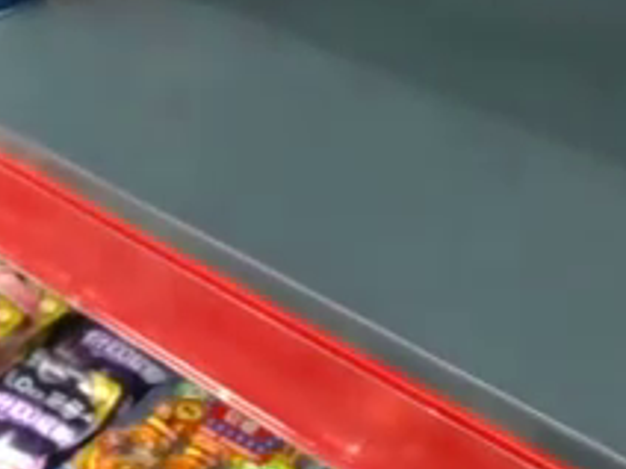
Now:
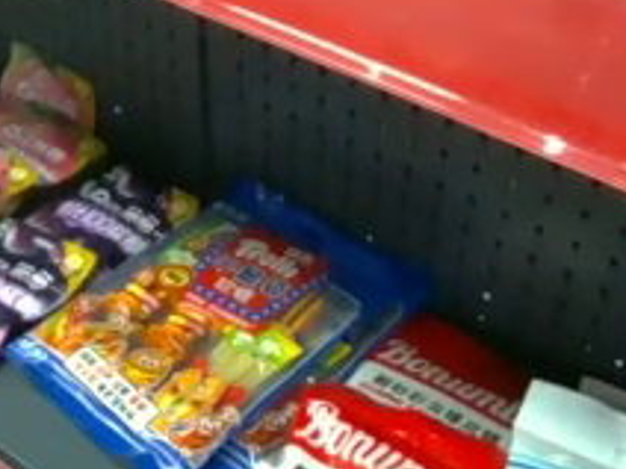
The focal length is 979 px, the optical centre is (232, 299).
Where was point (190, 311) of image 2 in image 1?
[204, 443]
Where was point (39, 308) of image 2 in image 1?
[73, 437]
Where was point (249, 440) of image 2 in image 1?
out of view
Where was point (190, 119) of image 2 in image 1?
hidden
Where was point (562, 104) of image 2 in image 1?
out of view
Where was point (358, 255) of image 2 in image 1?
hidden
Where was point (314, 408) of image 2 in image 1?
out of view
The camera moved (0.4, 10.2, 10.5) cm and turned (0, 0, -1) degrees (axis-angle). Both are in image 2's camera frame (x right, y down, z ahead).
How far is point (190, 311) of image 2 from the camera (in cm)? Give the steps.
In image 1: (204, 443)
Lens distortion: small
Corrected for the turn = (204, 443) rotated by (0, 0, 1) degrees = (201, 442)
Shift in y = 442 - 311 = 131 px
Pixels from centre = 442 - 299 = 143 px
Depth = (focal length * move down - pixels from centre * move ahead) / shift = (979 * 10.2 - 143 * 10.5) / 131 = (9985.8 - 1501.5) / 131 = 8484.3 / 131 = 64.8 cm
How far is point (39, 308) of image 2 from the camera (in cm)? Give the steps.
In image 1: (73, 437)
Lens distortion: small
Corrected for the turn = (73, 437) rotated by (0, 0, 1) degrees = (71, 434)
Shift in y = 434 - 308 = 126 px
Pixels from centre = 434 - 299 = 135 px
Depth = (focal length * move down - pixels from centre * move ahead) / shift = (979 * 10.2 - 135 * 10.5) / 126 = (9985.8 - 1417.5) / 126 = 8568.3 / 126 = 68.0 cm
